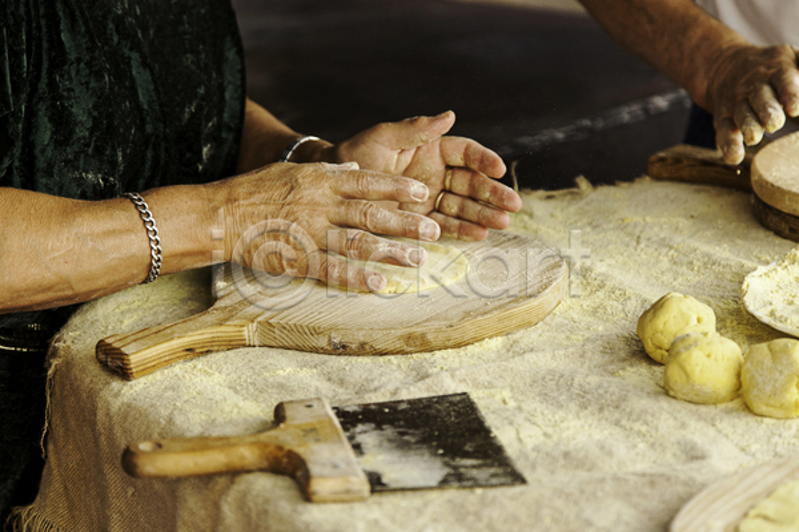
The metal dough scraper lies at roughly 25.1 inches from the camera.
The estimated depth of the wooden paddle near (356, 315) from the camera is 32.1 inches.
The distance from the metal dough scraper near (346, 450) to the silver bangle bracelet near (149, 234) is 11.1 inches.
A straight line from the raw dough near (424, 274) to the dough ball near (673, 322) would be 8.7 inches long.
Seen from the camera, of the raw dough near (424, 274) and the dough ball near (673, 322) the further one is the raw dough.
